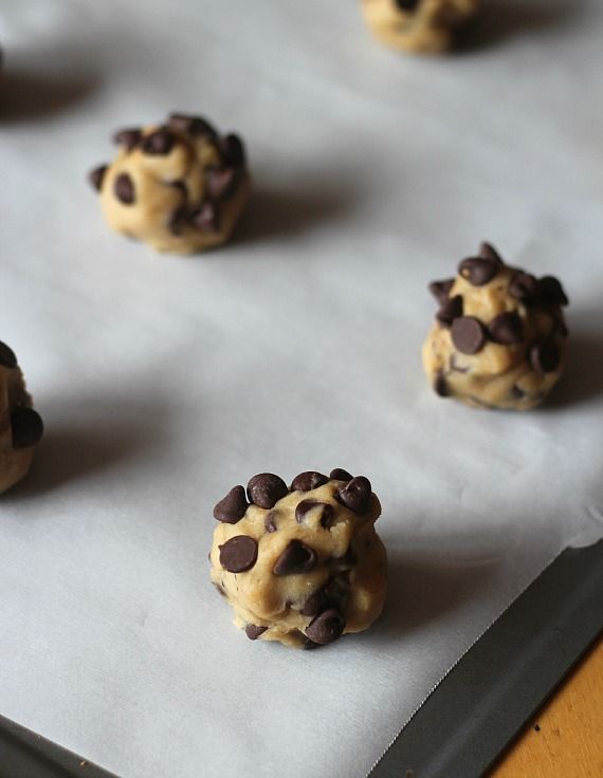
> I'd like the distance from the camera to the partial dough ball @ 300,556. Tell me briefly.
Around 12.9 in.
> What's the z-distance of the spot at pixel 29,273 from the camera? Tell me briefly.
I'd estimate 16.4 in.
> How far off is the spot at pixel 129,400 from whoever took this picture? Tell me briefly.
It's about 15.5 in away.
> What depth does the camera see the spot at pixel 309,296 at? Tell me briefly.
About 16.4 in.
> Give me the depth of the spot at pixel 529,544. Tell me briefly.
Depth: 14.4 in.
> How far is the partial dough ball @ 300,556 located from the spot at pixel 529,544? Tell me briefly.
approx 2.5 in
